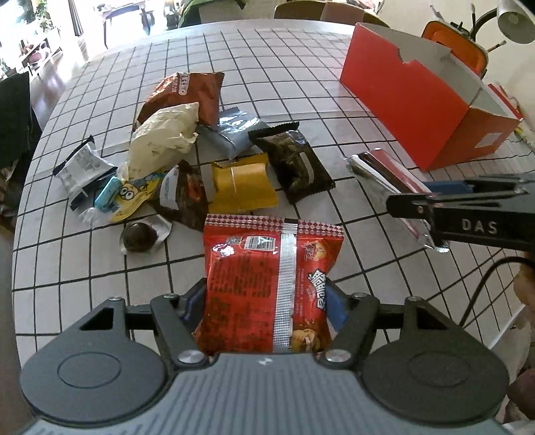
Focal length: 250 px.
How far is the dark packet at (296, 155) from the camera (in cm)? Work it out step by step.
Actual size ~ 4.2 cm
Endpoints: (274, 169), (311, 147)
Size in pixels = sqrt((311 - 274)**2 + (169 - 147)**2) = 43 px
Distance = focal length * actual size / size in pixels = 250 * 4.2 / 43 = 24.4 cm
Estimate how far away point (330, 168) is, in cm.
25.6
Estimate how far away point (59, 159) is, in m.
0.24
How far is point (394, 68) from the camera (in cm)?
25.1
